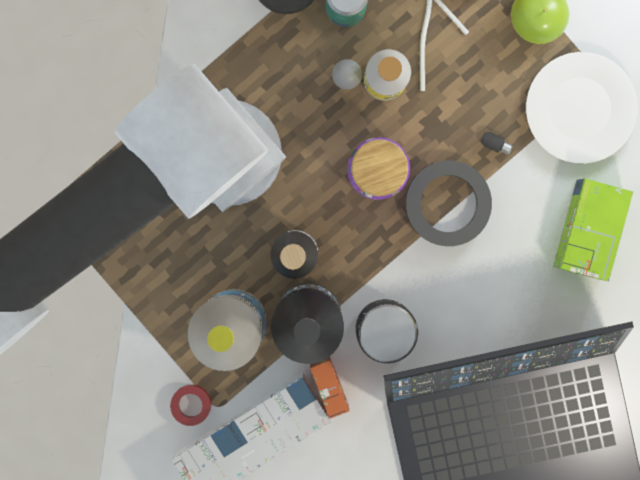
Operator: Is the plate seen at (582, 107) in excess of 1 meter from the lens?
Robot: yes
Operator: What's the camera depth reading for the box seen at (593, 229)?
Robot: 2.12 meters
Operator: the bottle seen at (307, 324) further from lens than point (154, 96)
Robot: yes
Operator: Which of point (99, 39) and point (337, 413) is at the greater distance from the camera?
Robot: point (99, 39)
Operator: At what distance from the camera does point (432, 67) appear?
Robot: 2.19 meters
Operator: What's the depth to point (450, 380)?
Robot: 2.11 meters
